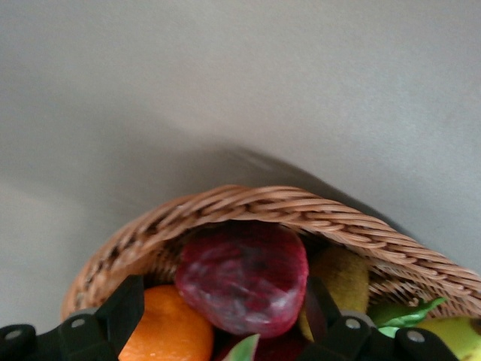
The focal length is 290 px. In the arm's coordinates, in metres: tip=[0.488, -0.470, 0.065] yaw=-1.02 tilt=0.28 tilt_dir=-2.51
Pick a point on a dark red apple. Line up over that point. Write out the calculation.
Dark red apple: at (244, 279)
Spot straight below the gripper: (224, 293)
Error right in the image ~ 0.011 m
Error up in the image ~ 0.011 m
Image right, in the arm's axes = (cos(yaw), sin(yaw)) = (cos(-1.02), sin(-1.02)) = (0.523, -0.852)
Image up, in the arm's axes = (-sin(yaw), cos(yaw)) = (0.852, 0.523)
Move = error right * image right + error up * image up = 0.011 * (0.523, -0.852) + 0.011 * (0.852, 0.523) = (0.015, -0.004) m
New position = tip + move = (0.488, -0.470) + (0.015, -0.004) = (0.503, -0.474) m
Distance to move = sqrt(0.015**2 + (-0.004)**2) = 0.016 m
Lined up before moving (within 0.02 m)? 0.016 < 0.02, so yes
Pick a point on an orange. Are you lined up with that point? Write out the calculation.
Orange: at (161, 331)
Spot straight below the gripper: (224, 293)
Error right in the image ~ -0.042 m
Error up in the image ~ -0.038 m
Image right, in the arm's axes = (cos(yaw), sin(yaw)) = (cos(-1.02), sin(-1.02)) = (0.523, -0.852)
Image up, in the arm's axes = (-sin(yaw), cos(yaw)) = (0.852, 0.523)
Move = error right * image right + error up * image up = -0.042 * (0.523, -0.852) + (-0.038) * (0.852, 0.523) = (-0.054, 0.016) m
New position = tip + move = (0.488, -0.470) + (-0.054, 0.016) = (0.434, -0.454) m
Distance to move = sqrt((-0.054)**2 + 0.016**2) = 0.056 m
Lined up (within 0.02 m)? 0.056 >= 0.02, so no
